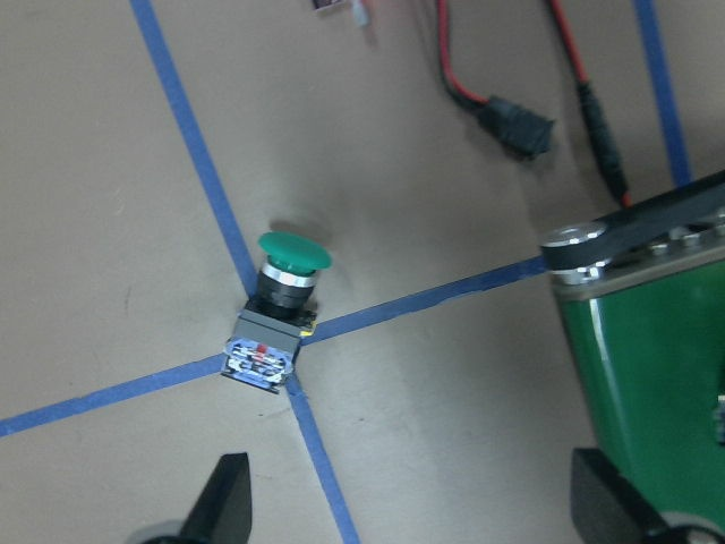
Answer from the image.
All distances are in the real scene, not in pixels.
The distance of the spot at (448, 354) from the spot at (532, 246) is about 7.7 cm.
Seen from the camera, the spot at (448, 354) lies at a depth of 30.2 cm.
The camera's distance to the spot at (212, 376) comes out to 30.6 cm.
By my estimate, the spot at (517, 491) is 32.0 cm from the camera.
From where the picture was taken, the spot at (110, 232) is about 28.9 cm away.
